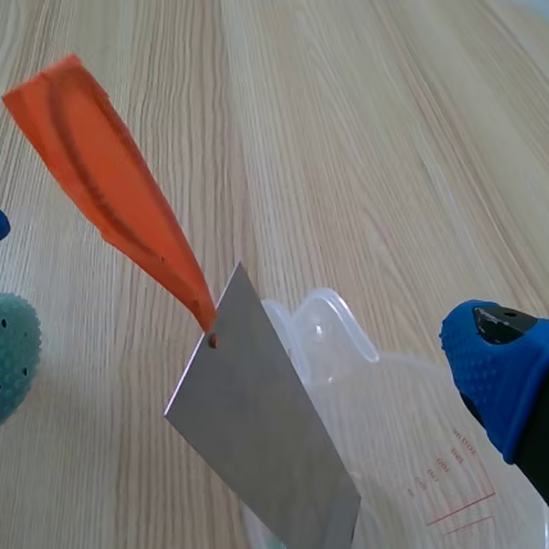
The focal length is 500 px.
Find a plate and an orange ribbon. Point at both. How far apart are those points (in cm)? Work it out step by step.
Plate: at (270, 449), depth: about 14.5 cm
Orange ribbon: at (116, 193), depth: about 9.2 cm
Gap in the image plane: about 6.7 cm
Depth gap = 14.5 - 9.2 = 5.3 cm
Straight-line distance = sqrt(gap in the image plane^2 + depth gap^2) = sqrt(6.7^2 + 5.3^2) = 8.5 cm
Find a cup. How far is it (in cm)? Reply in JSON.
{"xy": [448, 515], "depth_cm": 19.6}
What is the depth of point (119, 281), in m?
0.28
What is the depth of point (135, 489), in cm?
22.0
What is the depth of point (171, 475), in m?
0.23
